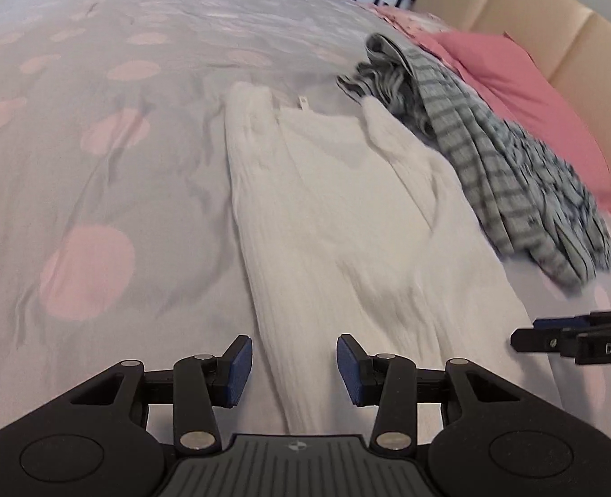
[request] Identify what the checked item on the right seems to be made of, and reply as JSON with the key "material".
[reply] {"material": "fabric"}
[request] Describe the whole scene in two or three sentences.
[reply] A white garment lies on a grey sheet with pink polka dots, with a grey checked cloth beside it and pink fabric in the upper right corner. Black gripper parts run along the bottom of the view, and another dark device pokes in at the right edge.
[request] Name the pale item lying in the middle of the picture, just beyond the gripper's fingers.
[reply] A white garment
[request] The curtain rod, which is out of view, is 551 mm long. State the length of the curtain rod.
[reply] 551 mm
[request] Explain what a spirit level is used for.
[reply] A spirit level is used to check whether a surface is perfectly horizontal or vertical.
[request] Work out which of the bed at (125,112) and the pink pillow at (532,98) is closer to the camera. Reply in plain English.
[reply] Of the bed at (125,112) and the pink pillow at (532,98), the camera is closer to the bed.
